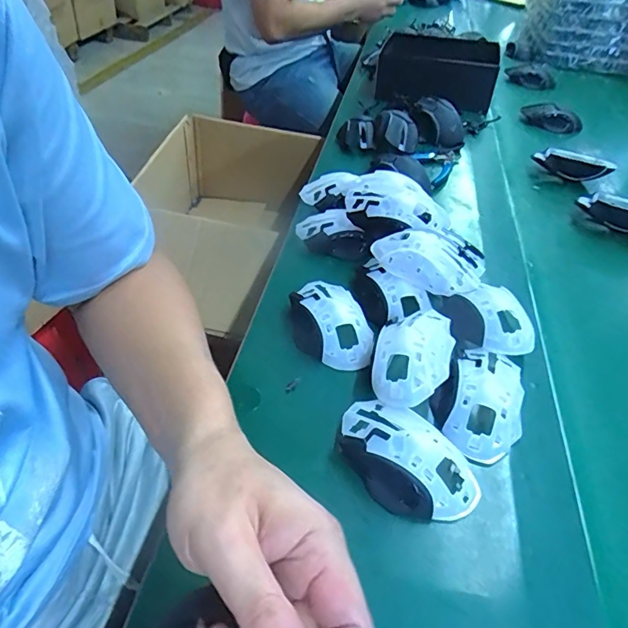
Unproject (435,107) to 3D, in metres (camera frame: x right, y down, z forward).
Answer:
(0.216, -0.367, 0.833)

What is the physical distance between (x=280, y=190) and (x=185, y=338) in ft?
2.733

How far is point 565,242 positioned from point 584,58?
0.974 metres

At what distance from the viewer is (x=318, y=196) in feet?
2.132

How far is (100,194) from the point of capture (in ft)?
1.054

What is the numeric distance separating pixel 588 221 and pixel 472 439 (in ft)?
1.492

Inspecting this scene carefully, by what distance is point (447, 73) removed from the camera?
963mm

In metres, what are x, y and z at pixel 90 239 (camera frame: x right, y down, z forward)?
(-0.155, -0.052, 0.324)

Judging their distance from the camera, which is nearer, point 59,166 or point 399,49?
point 59,166

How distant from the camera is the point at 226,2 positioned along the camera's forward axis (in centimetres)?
136.1

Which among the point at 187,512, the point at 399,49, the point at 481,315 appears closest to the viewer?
the point at 187,512

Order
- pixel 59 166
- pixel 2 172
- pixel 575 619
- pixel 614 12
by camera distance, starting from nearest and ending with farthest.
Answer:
pixel 2 172 → pixel 59 166 → pixel 575 619 → pixel 614 12

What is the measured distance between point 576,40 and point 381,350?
4.342 feet

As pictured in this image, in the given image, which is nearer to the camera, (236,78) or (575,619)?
(575,619)

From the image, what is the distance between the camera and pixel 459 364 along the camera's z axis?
423 millimetres

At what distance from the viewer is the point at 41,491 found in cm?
32.3

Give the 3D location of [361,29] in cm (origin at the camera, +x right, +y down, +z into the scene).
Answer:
(14.6, -87.5, 144.3)

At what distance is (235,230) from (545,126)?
2.115 ft

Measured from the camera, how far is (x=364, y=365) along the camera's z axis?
1.464 ft

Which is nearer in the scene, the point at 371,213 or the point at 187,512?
the point at 187,512

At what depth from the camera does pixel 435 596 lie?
0.323 metres

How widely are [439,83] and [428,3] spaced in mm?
1134

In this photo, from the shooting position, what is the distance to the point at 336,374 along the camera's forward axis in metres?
0.445
